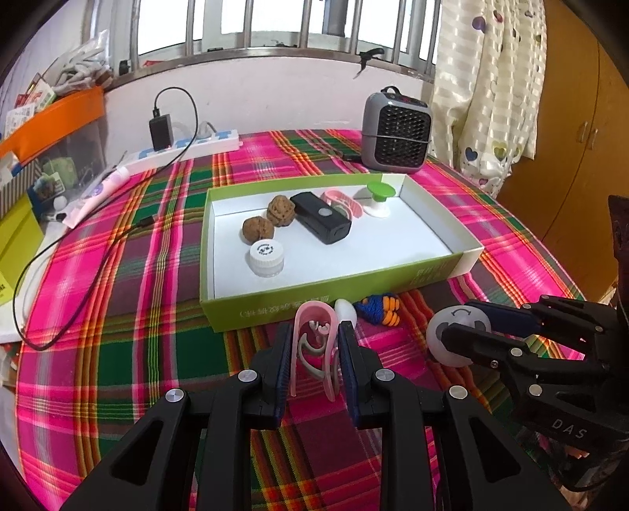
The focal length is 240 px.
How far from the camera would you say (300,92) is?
0.488 metres

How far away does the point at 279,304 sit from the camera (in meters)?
0.147

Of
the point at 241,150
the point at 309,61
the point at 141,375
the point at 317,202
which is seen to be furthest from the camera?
the point at 309,61

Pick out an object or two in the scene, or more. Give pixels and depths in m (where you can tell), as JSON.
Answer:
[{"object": "white cap", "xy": [266, 256], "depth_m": 0.179}, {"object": "pink clip", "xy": [313, 338], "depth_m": 0.126}, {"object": "green box", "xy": [326, 303]}]

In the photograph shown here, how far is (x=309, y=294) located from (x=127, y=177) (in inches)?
15.40

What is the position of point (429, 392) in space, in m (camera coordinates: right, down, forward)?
(0.040, 0.044, 0.070)

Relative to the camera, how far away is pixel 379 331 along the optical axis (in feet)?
0.539

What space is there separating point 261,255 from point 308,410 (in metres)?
0.114

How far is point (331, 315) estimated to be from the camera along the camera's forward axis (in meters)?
0.118

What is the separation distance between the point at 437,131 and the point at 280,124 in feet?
1.625

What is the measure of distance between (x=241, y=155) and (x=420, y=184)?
0.992 ft

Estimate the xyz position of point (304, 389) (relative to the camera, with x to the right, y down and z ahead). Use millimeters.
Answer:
(-6, 73, 133)

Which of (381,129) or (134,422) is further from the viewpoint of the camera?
(381,129)

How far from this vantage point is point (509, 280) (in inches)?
8.33

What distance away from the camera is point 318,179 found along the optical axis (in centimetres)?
25.0

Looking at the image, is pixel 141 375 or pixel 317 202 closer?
pixel 141 375

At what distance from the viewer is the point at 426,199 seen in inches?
9.95

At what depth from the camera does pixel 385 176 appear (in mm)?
272
